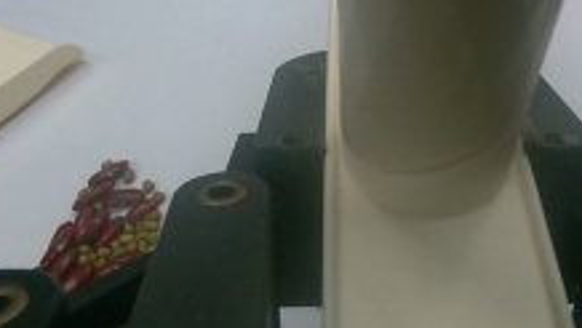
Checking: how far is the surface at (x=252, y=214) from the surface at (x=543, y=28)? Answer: ~42 millimeters
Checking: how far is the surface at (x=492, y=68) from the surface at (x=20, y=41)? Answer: ~307 millimeters
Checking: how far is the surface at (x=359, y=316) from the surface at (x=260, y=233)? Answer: ~16 millimeters
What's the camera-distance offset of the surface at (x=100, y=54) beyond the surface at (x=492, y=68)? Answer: ~231 millimeters
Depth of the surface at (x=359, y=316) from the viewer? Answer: ~72 millimeters
